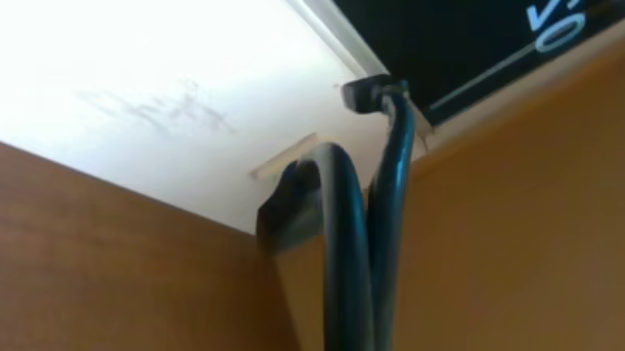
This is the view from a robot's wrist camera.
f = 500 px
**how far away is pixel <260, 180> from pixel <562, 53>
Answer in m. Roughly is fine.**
0.58 m

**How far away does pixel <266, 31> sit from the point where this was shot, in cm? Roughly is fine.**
61 cm

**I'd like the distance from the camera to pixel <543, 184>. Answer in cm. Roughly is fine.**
81 cm

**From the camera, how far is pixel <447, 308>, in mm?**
817 mm

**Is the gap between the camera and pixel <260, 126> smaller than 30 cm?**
No

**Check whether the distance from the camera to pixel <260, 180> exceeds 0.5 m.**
Yes

